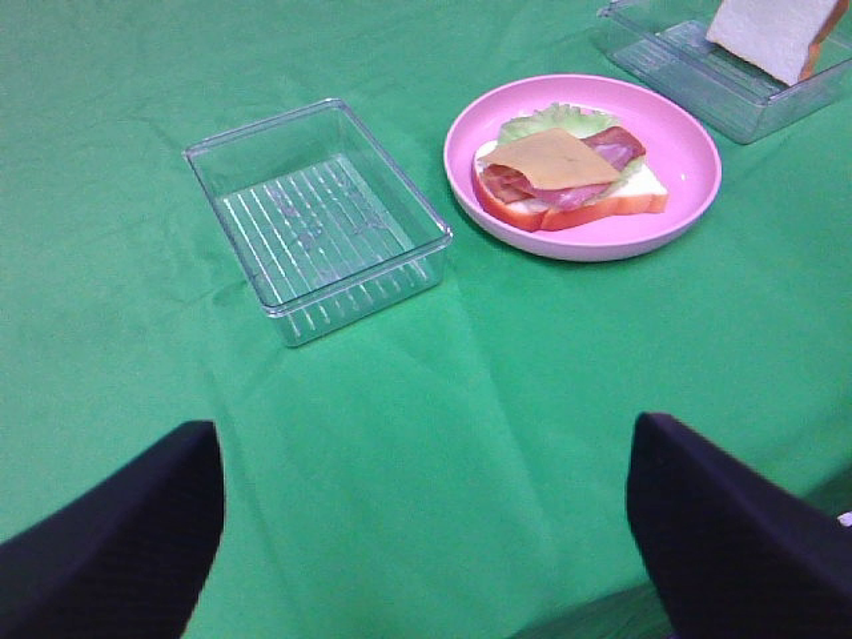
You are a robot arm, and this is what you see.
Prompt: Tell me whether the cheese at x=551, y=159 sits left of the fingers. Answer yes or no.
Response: no

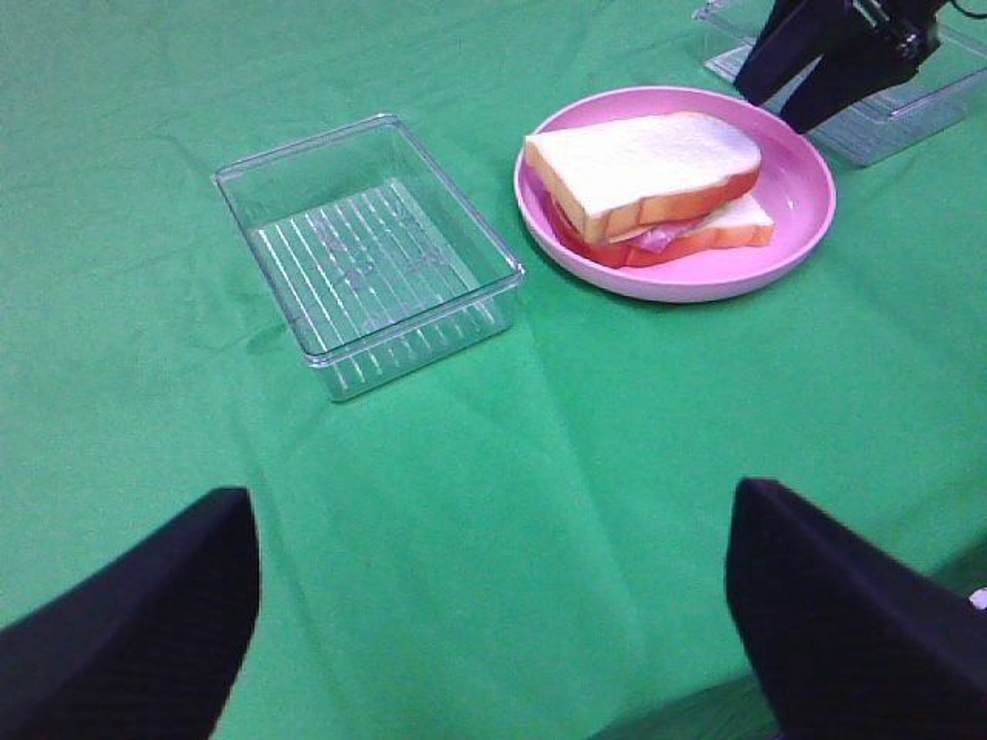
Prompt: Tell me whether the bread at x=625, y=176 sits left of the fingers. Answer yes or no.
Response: no

